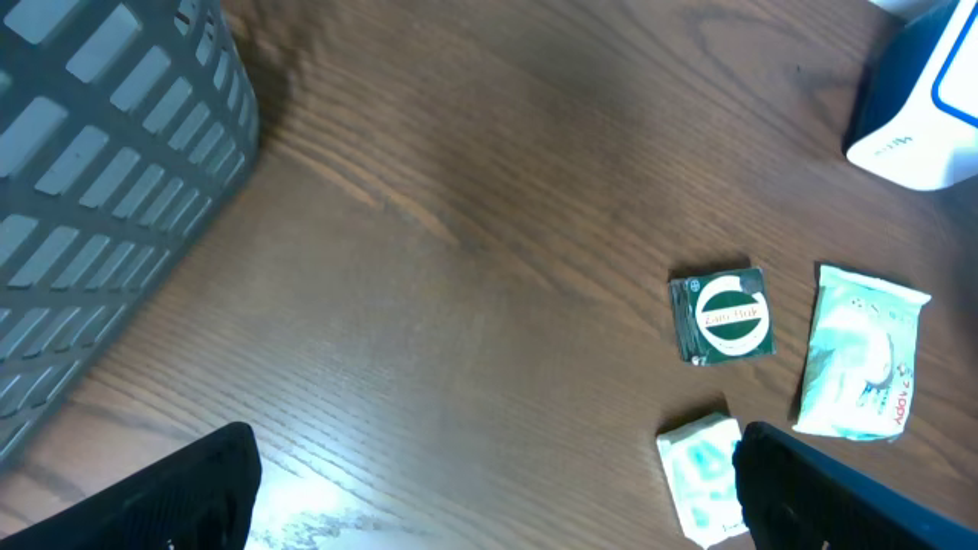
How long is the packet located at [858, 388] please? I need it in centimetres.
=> 12.8
